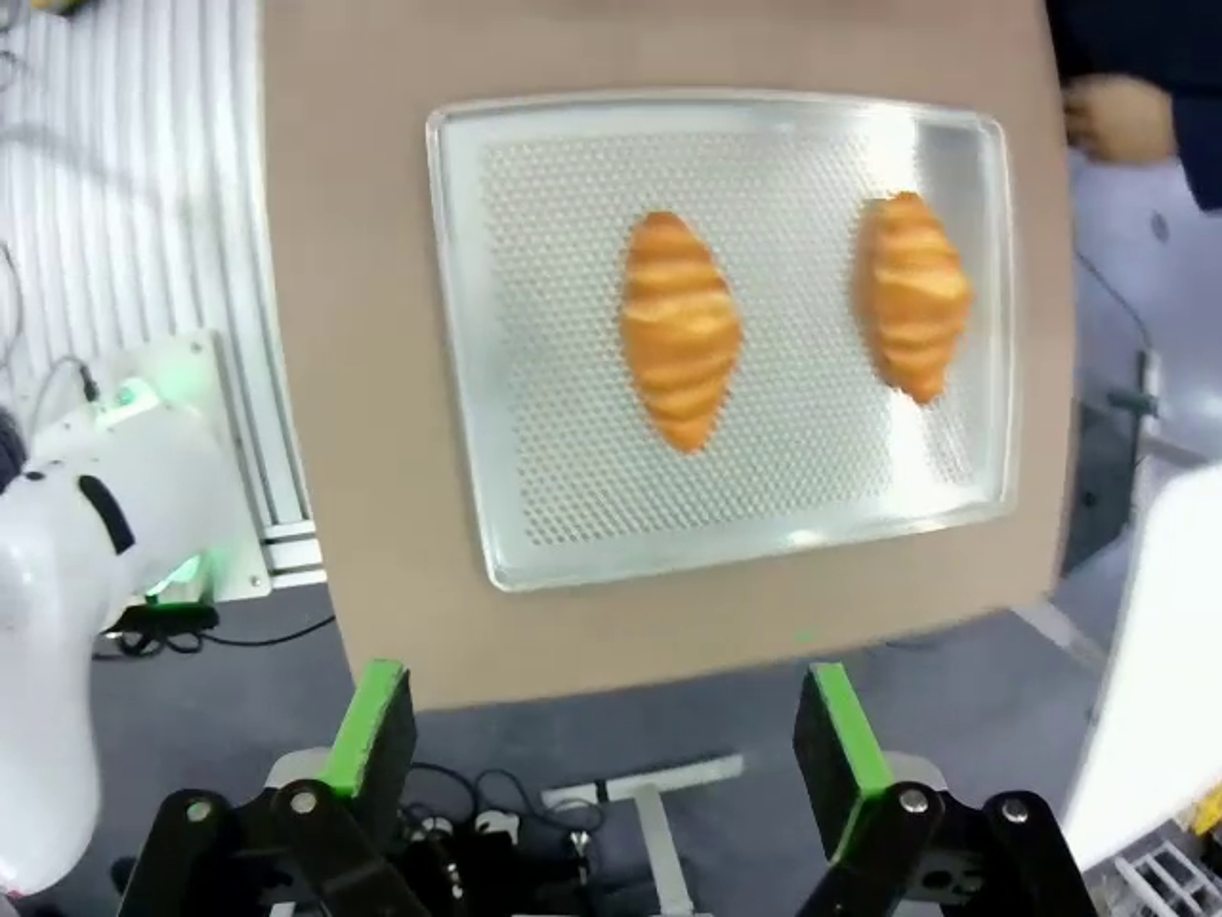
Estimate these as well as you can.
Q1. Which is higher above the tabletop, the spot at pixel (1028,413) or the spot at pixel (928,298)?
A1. The spot at pixel (928,298).

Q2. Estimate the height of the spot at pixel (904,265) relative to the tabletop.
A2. 38 mm.

